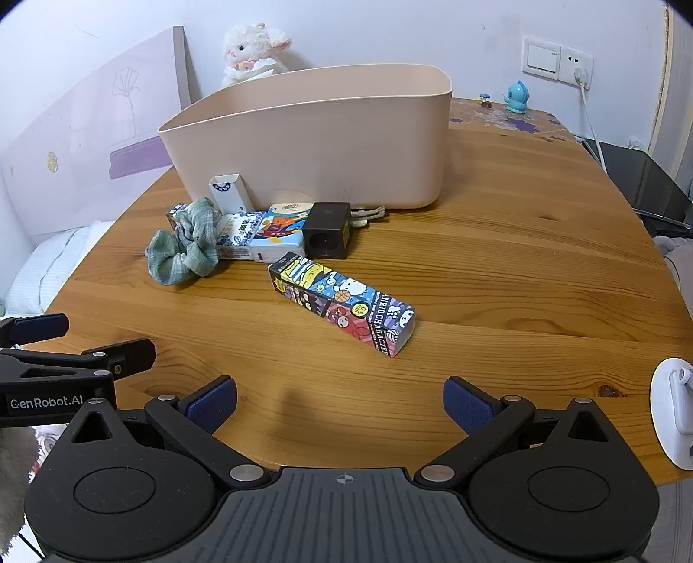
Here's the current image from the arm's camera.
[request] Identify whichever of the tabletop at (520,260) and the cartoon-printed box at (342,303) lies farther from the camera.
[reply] tabletop
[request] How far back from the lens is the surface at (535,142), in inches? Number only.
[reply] 16.2
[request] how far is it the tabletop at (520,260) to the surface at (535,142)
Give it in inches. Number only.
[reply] 12.7
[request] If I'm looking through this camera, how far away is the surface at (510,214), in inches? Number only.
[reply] 11.4
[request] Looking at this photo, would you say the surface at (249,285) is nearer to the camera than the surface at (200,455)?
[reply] No.
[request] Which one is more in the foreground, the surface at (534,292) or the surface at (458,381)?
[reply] surface at (458,381)
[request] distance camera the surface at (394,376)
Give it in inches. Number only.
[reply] 7.7
